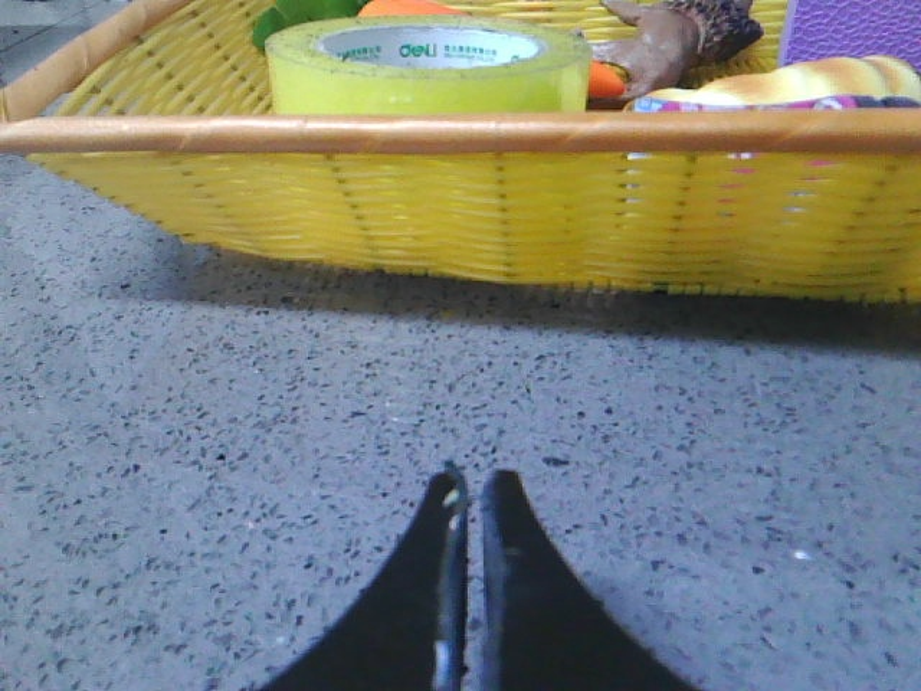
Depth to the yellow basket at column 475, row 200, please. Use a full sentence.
The yellow basket at column 475, row 200 lies at roughly 187 mm from the camera.

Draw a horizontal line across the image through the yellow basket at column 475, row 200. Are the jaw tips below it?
Yes.

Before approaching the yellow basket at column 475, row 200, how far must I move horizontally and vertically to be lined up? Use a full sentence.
In the wrist camera view, aligning the jaws with the yellow basket at column 475, row 200 takes a move of 3 mm right and 38 mm up.

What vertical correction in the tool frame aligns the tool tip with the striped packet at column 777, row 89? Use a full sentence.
In the tool frame, the striped packet at column 777, row 89's up/down displacement from the approach line is 63 mm up.

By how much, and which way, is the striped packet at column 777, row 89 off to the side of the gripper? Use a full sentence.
The horizontal offset in the image from the tool tip to the striped packet at column 777, row 89 is 107 mm right.

